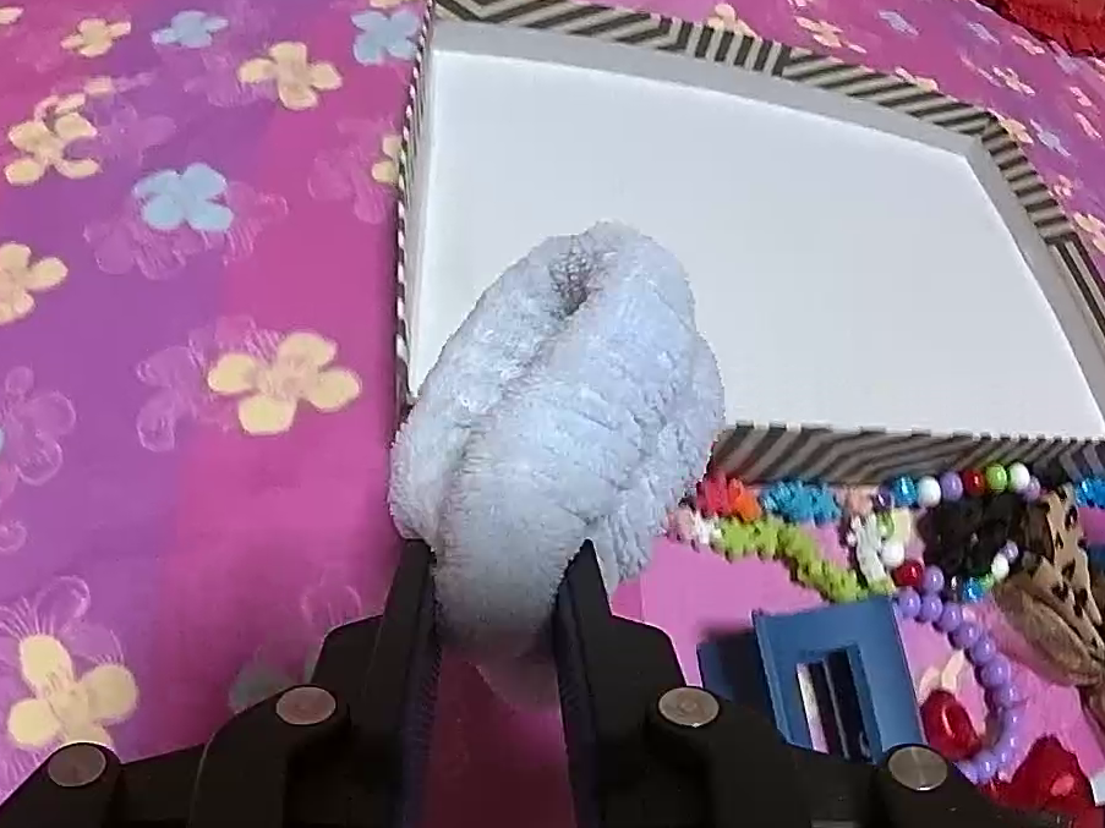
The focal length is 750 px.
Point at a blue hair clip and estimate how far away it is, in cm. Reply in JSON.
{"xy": [838, 673], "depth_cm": 17.6}
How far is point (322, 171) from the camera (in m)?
0.278
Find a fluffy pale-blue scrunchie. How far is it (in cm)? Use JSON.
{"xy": [563, 405], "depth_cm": 11.6}
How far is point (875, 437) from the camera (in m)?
0.198
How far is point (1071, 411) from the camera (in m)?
0.274
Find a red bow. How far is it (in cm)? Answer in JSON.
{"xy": [1040, 795], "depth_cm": 16.3}
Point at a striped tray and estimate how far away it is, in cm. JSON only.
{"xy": [868, 448], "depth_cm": 20.4}
